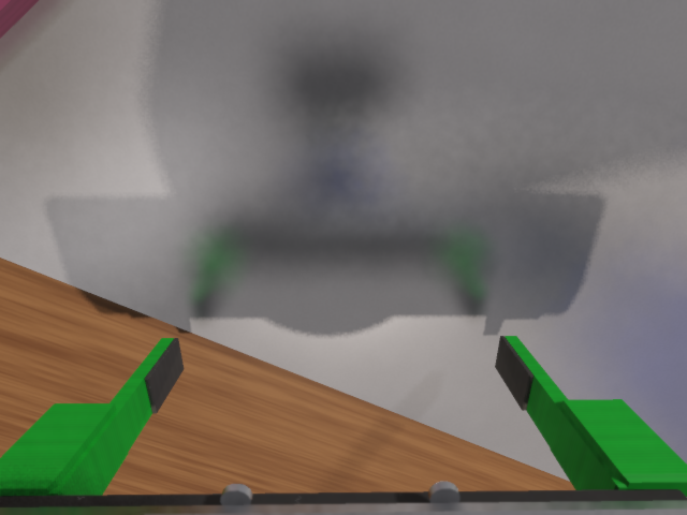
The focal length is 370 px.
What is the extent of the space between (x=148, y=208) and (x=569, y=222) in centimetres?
12.7

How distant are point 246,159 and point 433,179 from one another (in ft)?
0.177

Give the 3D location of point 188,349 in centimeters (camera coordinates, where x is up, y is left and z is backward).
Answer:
(-3.3, 5.6, -13.4)

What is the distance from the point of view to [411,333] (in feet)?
0.425

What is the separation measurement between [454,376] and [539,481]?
7.7 centimetres

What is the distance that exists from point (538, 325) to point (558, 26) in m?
0.090

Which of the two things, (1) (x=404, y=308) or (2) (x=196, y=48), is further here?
(1) (x=404, y=308)

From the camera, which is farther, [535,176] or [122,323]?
[122,323]

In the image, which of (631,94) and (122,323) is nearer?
(631,94)

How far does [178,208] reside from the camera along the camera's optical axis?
11.0 cm

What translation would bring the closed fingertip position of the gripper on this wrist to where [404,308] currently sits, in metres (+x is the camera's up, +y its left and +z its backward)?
(0.013, -0.022, -0.008)

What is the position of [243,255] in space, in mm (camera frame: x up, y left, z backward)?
(1, 32, -117)

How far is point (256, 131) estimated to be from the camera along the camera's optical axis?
10.2cm

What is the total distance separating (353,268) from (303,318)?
25 mm

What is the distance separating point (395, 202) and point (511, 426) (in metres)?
0.105

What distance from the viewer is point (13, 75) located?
9.6 centimetres

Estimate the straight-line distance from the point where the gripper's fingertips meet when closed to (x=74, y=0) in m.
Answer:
0.115

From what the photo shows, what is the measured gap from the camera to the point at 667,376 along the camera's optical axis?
139 mm

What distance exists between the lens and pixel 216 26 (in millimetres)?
92

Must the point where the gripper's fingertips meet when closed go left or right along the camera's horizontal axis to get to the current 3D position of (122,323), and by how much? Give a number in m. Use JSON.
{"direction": "left", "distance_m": 0.075}

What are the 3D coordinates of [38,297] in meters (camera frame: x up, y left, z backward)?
(-0.013, 0.102, -0.124)

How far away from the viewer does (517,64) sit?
97 mm

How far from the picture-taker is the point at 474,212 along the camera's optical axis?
11.3 cm

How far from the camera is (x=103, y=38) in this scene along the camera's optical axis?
93 mm
